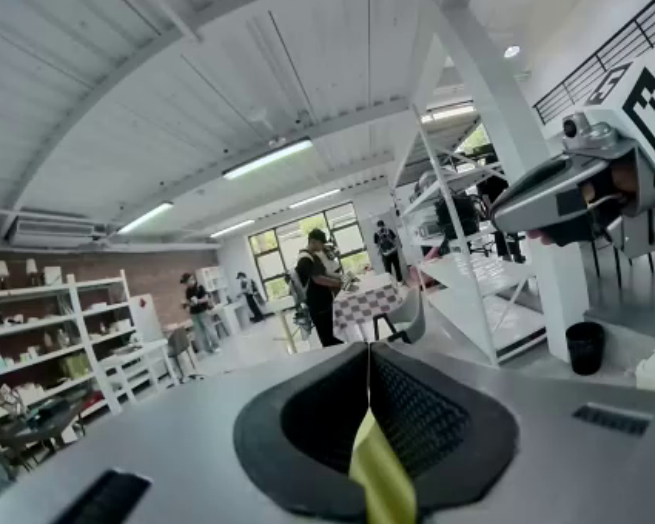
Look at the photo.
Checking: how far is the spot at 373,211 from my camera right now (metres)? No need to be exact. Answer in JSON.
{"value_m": 4.5}
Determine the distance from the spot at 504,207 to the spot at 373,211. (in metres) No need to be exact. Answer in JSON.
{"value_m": 4.5}
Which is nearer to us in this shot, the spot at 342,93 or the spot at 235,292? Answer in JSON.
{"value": "spot at 342,93"}
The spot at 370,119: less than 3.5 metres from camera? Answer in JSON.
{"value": true}
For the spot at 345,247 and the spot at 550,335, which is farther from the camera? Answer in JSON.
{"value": "spot at 345,247"}
